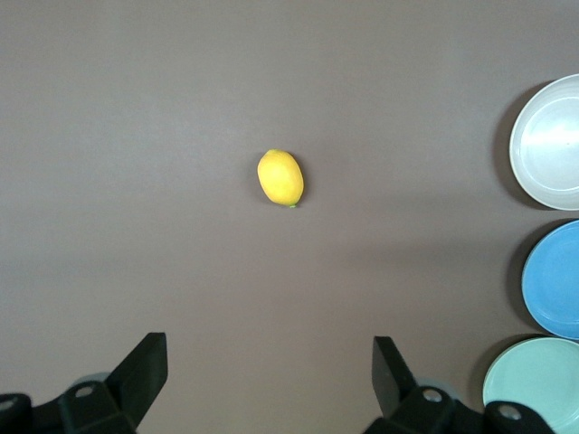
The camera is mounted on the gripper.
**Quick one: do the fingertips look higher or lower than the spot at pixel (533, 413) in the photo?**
higher

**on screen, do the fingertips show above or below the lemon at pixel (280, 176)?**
below

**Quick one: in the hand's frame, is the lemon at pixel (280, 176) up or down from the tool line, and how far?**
9.5 centimeters up

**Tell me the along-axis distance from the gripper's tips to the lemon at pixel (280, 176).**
34.8 centimeters

